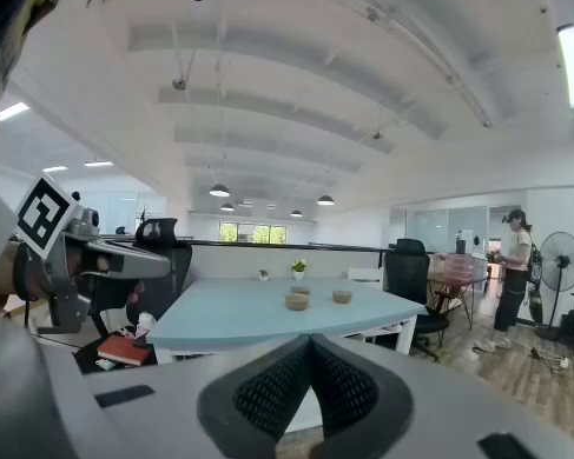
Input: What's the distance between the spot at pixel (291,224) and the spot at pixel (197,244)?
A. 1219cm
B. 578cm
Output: B.
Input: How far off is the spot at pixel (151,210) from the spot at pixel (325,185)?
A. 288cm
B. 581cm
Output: B.
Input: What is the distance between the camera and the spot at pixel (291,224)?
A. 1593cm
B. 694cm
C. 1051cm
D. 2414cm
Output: B.
